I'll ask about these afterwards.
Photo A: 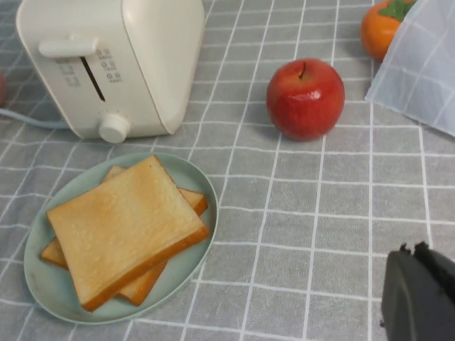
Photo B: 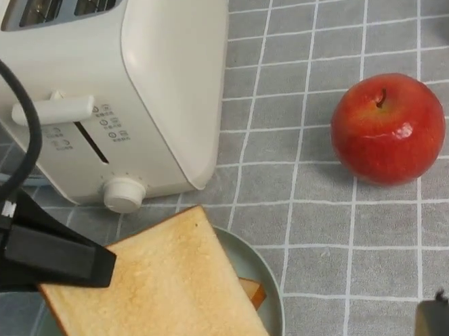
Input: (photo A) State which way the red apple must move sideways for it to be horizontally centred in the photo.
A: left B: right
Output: A
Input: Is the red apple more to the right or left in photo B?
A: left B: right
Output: B
